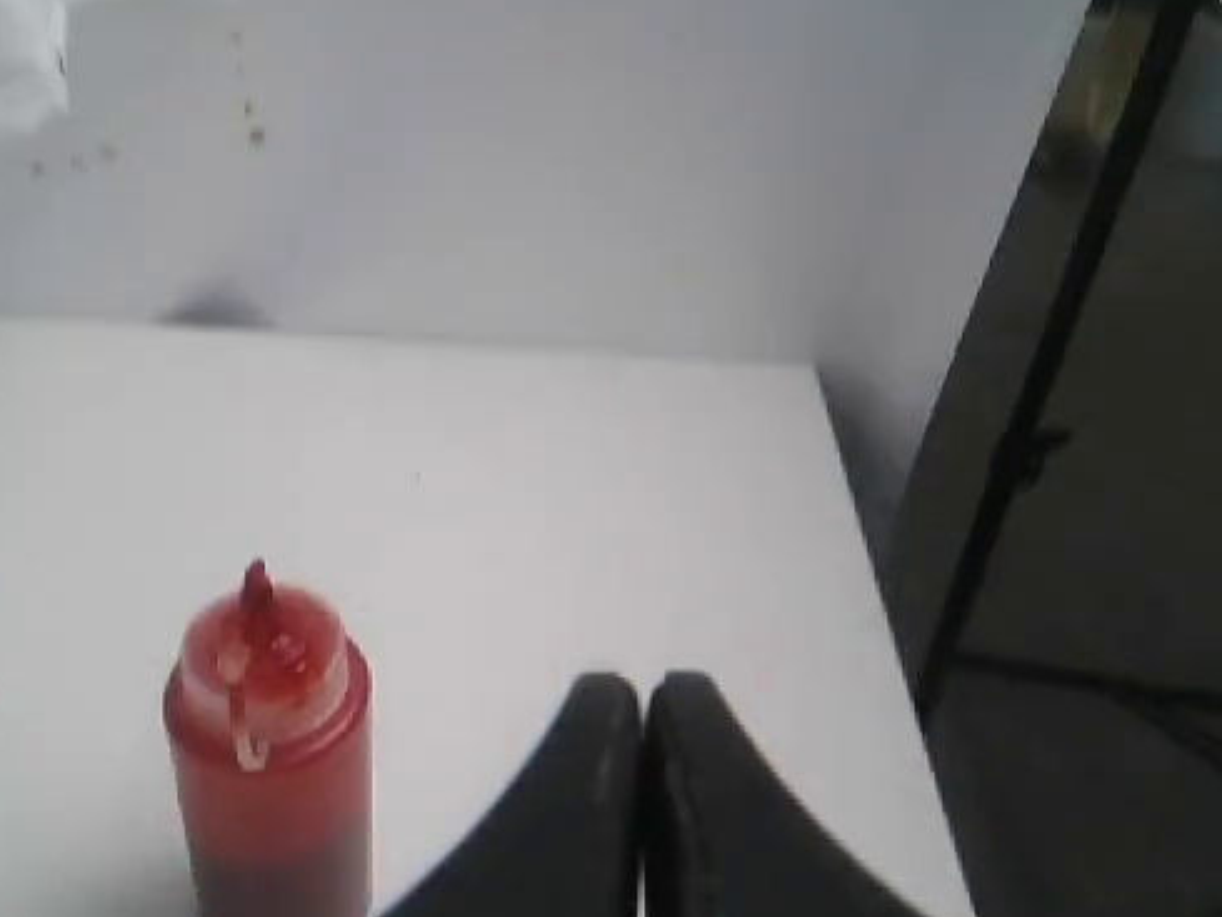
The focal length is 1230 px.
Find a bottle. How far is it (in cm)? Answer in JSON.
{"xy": [271, 785], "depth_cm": 42.3}
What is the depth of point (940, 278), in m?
0.760
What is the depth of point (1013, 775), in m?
1.552
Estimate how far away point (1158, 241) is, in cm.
260.1
